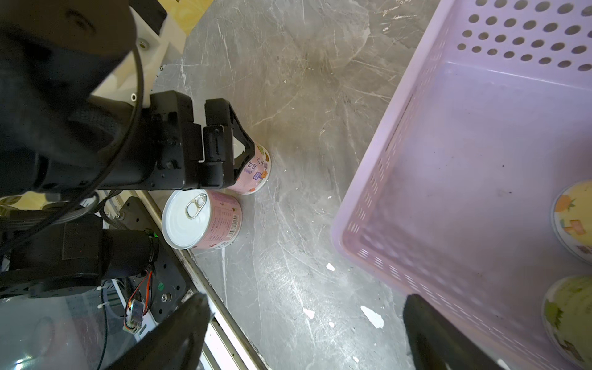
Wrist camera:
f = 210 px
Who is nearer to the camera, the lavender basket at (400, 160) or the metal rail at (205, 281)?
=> the lavender basket
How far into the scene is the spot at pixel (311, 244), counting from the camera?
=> 25.7 centimetres
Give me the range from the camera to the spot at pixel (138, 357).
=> 6.3 centimetres
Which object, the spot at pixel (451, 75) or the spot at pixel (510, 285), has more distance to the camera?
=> the spot at pixel (451, 75)
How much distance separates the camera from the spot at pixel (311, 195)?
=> 27.2 centimetres
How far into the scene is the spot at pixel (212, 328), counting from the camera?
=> 27.0 centimetres
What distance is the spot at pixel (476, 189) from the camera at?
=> 21.7 centimetres
